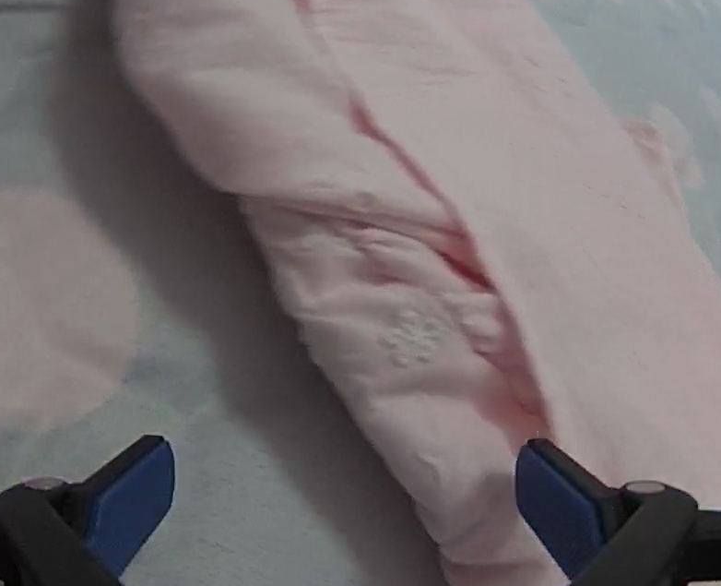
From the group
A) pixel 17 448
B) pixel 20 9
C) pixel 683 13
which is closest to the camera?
pixel 17 448

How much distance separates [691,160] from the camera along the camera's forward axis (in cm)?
48.3

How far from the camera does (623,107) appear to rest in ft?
1.492

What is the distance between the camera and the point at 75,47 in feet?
0.736

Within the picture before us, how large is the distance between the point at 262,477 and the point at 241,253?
74 mm

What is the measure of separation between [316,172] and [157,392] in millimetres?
79

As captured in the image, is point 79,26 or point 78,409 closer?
point 78,409

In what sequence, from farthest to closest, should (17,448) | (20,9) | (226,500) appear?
(20,9)
(226,500)
(17,448)

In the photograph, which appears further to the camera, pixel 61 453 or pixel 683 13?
pixel 683 13

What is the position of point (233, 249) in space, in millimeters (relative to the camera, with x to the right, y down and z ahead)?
(-42, -14, 225)

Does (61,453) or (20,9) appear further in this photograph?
(20,9)

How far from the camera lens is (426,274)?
0.554ft

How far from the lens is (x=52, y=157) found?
0.664ft

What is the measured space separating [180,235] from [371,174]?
7.7cm

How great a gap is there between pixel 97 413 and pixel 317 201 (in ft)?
0.277

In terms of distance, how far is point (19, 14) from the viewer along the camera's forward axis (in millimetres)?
216

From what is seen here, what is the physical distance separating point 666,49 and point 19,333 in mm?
608

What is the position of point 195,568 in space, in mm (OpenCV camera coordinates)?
(-45, 75, 175)

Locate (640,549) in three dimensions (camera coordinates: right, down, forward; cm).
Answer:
(3.5, 3.2, 7.7)

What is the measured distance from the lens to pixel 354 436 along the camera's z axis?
22.0 centimetres

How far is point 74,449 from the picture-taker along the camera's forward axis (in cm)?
17.2

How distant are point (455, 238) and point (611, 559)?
0.356 feet

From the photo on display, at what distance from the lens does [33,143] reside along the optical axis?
201mm
